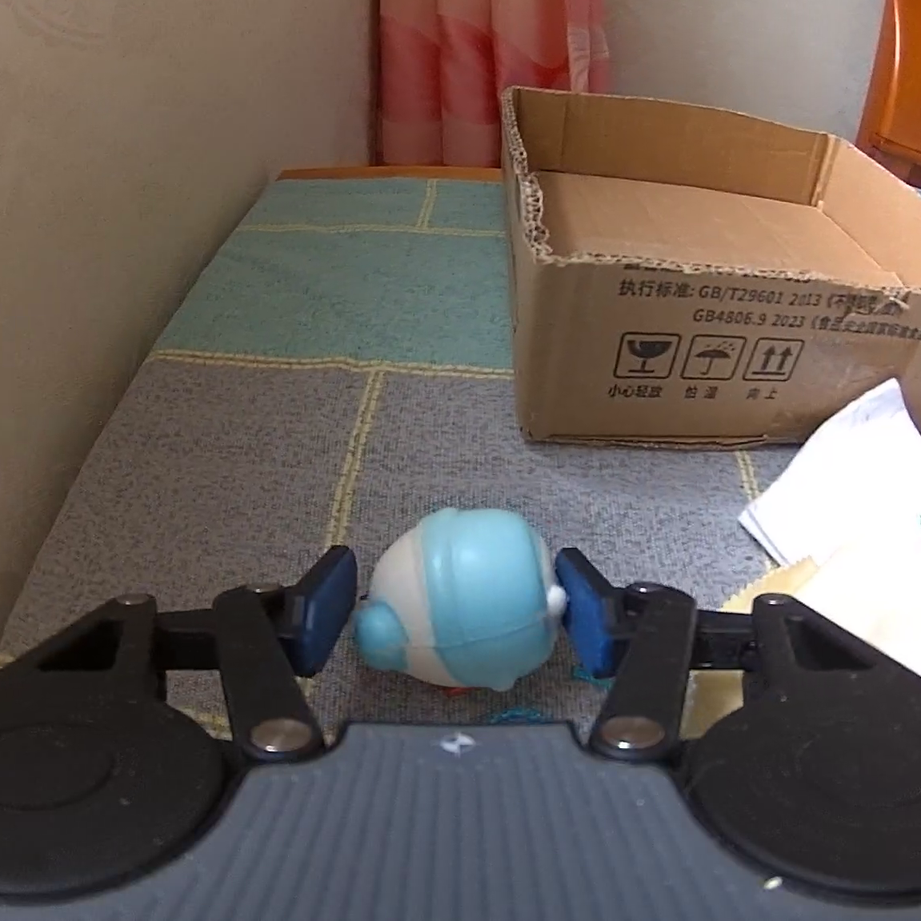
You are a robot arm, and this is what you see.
Prompt: To grasp the blue-and-white soft toy at [465, 605], what opening width is needed, in millimetres? Answer in JSON.
Response: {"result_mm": 43}

Prompt: Give me the direct distance from the blue-and-white soft toy at [465, 605] to the cardboard box at [718, 276]. Answer in millimetres. Answer in JSON.
Response: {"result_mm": 118}

